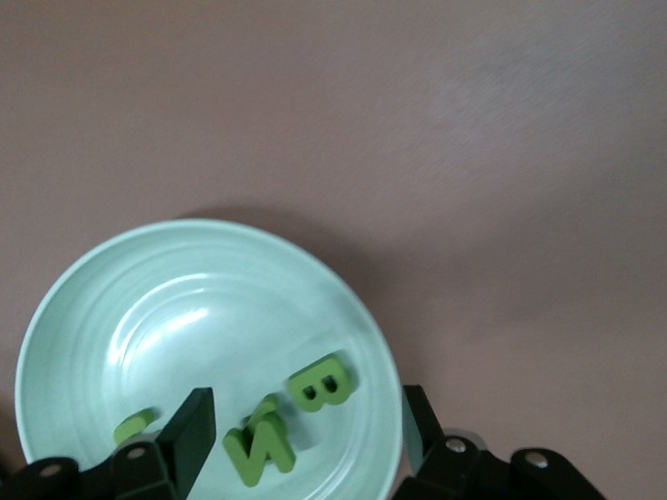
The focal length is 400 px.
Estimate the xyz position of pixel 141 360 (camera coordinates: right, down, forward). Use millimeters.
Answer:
(-108, 61, 223)

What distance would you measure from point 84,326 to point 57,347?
16mm

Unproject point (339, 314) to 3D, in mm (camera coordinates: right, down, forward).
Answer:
(2, 31, 202)

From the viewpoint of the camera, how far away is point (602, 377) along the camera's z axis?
0.211 meters

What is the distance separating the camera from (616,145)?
19.7 cm

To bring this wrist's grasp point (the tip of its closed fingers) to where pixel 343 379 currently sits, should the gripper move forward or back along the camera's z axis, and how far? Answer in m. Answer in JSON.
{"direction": "forward", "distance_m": 0.044}

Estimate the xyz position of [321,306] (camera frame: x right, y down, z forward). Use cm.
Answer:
(-0.7, 2.8, 20.6)

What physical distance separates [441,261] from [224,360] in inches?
5.06

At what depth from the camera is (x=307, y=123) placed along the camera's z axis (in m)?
0.206

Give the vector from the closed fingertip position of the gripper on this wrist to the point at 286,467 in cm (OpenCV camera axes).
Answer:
(-1.5, 5.2, 4.5)

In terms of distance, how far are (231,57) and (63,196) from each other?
120 mm

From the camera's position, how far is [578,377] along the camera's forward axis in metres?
0.212

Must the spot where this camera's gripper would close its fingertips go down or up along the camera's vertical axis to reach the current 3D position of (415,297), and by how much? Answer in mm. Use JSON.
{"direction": "up", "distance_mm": 36}

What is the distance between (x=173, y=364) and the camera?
223 millimetres

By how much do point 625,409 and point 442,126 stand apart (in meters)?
0.178

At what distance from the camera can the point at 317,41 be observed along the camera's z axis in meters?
0.201

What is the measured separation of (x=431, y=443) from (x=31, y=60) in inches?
10.40

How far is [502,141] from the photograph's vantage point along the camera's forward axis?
0.658 feet

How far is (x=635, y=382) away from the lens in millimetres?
210

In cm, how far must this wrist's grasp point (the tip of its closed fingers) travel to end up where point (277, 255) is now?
6.9

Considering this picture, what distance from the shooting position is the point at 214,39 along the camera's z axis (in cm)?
20.5

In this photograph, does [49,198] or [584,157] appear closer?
[584,157]

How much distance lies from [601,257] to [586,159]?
1.98 inches
